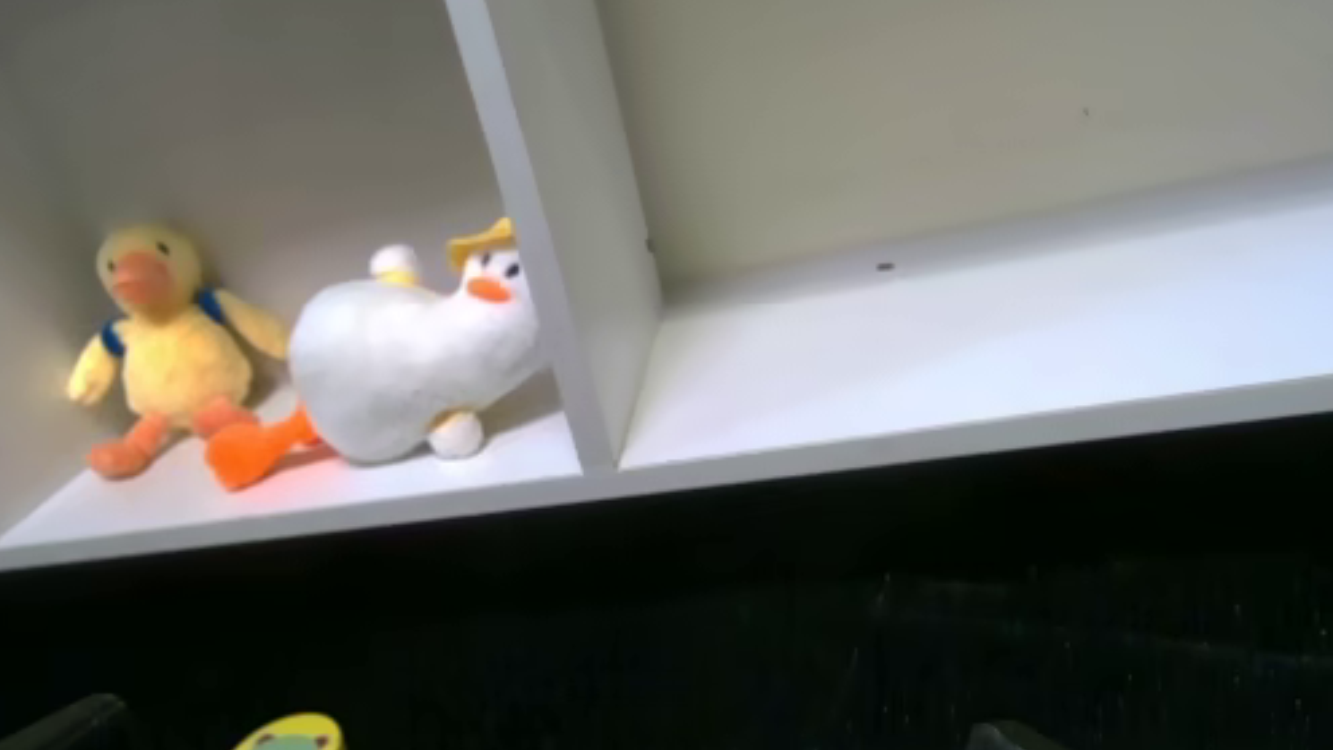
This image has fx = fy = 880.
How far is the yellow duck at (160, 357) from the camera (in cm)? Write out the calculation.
Physical size ≈ 7.3 cm
Edges: (89, 341), (251, 378)
Apparent size = √((251 - 89)² + (378 - 341)²) = 166 px
Depth = focal length × physical size / apparent size = 880 × 7.3 / 166 = 38.7 cm
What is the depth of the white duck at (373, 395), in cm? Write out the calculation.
Physical size ≈ 6.6 cm
Edges: (346, 283), (389, 458)
Apparent size = √((389 - 346)² + (458 - 283)²) = 180 px
Depth = focal length × physical size / apparent size = 880 × 6.6 / 180 = 32.3 cm
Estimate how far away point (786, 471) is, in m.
0.269
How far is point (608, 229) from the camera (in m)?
0.321
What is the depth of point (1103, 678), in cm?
26.0
